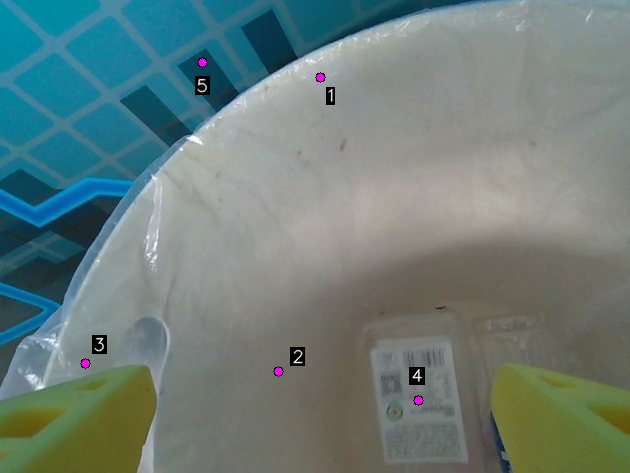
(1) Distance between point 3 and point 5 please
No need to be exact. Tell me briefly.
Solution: 7 inches or so.
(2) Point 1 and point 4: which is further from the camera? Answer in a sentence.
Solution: Point 4 is the farther one.
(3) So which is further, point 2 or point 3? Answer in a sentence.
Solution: Point 2 is further away.
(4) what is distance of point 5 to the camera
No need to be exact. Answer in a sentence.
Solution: Point 5 sits about 9 inches away.
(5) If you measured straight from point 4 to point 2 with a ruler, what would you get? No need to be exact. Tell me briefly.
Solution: approx 5 inches
